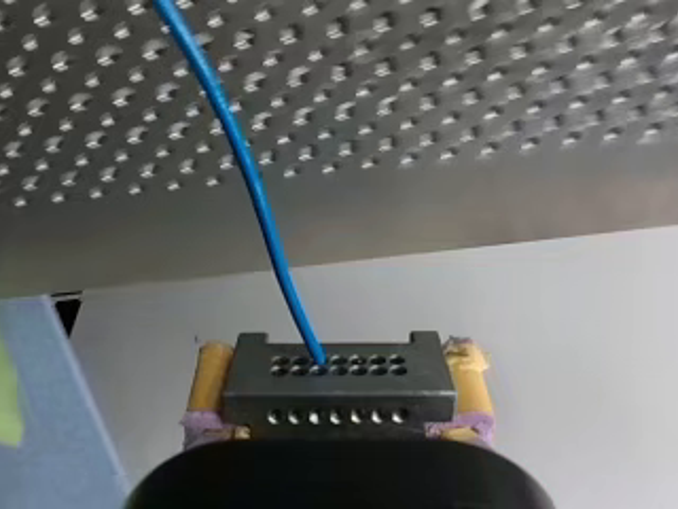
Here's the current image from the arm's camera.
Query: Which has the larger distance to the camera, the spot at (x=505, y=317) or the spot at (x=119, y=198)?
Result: The spot at (x=505, y=317)
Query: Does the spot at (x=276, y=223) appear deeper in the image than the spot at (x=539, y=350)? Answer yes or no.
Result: No
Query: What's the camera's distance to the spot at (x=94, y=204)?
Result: 33.1 cm
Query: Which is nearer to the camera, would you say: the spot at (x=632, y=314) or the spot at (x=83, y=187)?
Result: The spot at (x=83, y=187)
